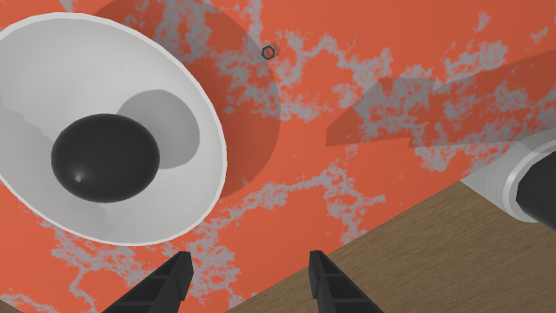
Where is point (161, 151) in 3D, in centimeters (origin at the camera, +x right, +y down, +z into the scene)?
(-10.5, -0.4, 22.0)

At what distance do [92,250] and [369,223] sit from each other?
30.4cm

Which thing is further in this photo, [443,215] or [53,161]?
[443,215]

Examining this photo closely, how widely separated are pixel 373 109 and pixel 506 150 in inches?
5.32

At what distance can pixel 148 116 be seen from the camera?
207mm

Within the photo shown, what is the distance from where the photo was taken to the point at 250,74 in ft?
0.65

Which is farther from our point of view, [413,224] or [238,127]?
[413,224]

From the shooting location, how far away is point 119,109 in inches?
8.04

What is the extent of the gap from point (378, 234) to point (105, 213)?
1.46 meters

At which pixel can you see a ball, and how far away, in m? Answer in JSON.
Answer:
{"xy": [105, 158], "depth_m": 0.155}

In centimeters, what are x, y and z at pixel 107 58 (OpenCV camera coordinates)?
(-12.5, -7.2, 17.8)

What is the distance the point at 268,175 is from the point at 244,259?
111 mm

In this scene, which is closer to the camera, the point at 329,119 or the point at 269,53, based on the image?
the point at 269,53

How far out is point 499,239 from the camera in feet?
4.71

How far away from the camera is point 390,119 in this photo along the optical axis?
214 millimetres

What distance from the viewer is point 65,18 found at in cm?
13.9

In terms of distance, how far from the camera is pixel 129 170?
6.50 inches

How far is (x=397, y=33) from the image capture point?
18.8cm

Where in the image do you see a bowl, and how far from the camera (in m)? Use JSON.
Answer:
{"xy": [106, 78], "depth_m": 0.193}

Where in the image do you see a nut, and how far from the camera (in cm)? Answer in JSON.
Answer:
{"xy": [264, 49], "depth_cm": 18.6}
